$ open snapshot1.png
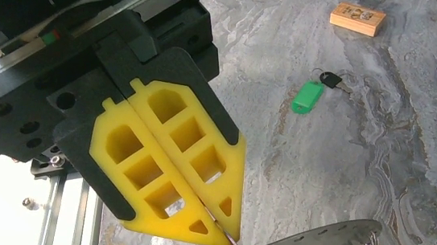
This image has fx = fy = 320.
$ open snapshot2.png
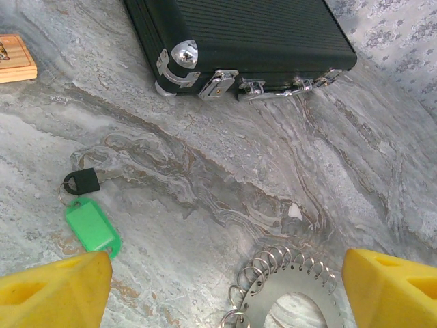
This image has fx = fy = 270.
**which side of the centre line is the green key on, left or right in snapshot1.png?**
right

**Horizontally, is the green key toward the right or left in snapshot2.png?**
left

